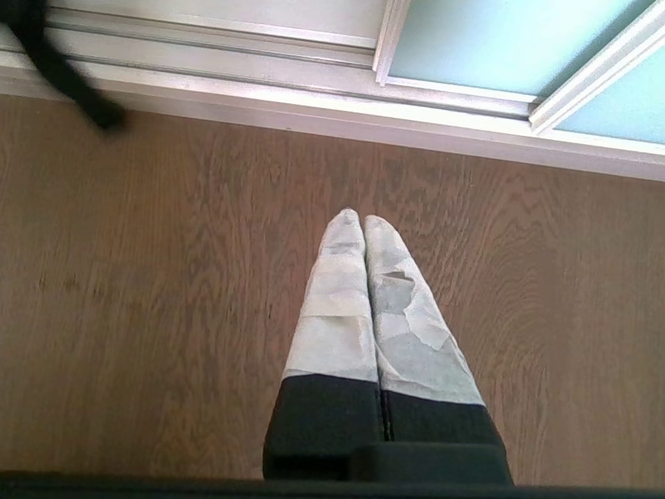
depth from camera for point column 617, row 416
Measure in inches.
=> 24.8in
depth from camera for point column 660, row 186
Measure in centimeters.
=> 65.8cm
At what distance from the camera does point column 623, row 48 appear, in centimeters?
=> 40.0cm
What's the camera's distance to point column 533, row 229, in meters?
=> 0.637m
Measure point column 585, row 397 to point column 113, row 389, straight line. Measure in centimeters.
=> 64.5cm
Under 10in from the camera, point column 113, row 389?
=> No
